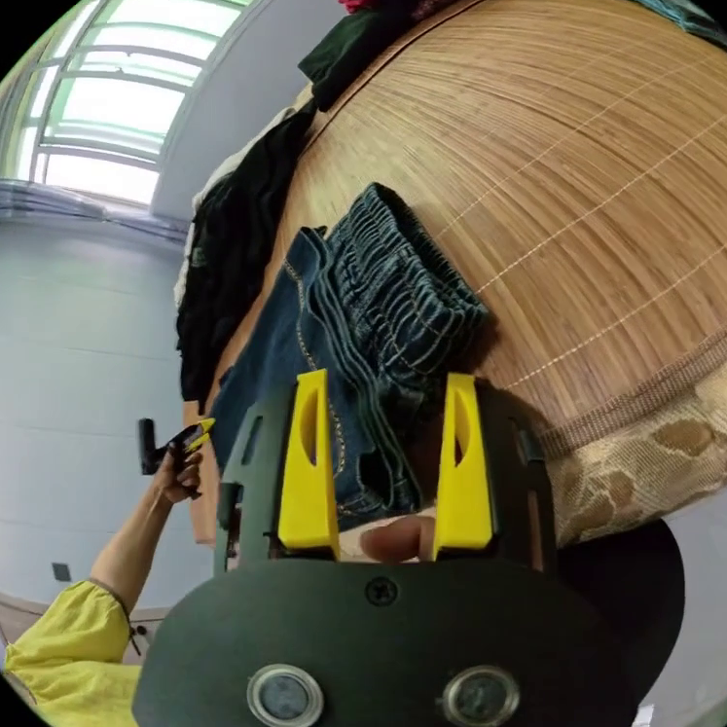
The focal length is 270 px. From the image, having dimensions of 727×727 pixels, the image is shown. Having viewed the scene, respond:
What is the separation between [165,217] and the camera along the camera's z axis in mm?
1627

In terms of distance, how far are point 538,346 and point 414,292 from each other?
2.83 inches

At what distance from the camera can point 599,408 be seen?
93 mm

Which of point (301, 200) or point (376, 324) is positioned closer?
point (376, 324)

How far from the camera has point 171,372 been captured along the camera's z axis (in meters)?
1.522

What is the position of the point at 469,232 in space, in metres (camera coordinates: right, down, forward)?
(0.072, -0.093, 0.169)

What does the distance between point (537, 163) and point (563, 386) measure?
0.154m

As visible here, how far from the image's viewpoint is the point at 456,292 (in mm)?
149

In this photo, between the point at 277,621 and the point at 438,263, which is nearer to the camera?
the point at 277,621

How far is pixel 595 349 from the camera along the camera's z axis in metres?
0.099

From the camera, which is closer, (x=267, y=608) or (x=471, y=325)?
(x=267, y=608)

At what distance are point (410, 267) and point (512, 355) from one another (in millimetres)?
75

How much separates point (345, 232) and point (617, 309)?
0.208 metres

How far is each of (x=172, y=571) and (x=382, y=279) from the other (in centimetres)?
170.0

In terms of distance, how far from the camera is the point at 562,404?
0.107 meters

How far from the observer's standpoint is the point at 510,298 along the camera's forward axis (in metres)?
0.137

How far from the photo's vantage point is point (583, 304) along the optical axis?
106 mm

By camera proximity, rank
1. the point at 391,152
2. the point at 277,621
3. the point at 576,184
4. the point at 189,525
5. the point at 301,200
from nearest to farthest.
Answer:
the point at 277,621 → the point at 576,184 → the point at 391,152 → the point at 301,200 → the point at 189,525

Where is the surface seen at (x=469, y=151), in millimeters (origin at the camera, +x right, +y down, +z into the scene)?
(86, -184, 182)

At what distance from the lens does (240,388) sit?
0.412 metres

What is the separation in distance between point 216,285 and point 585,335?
61.7cm

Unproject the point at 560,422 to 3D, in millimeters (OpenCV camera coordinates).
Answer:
(94, 27, 106)

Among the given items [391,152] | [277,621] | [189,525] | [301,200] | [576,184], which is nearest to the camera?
[277,621]
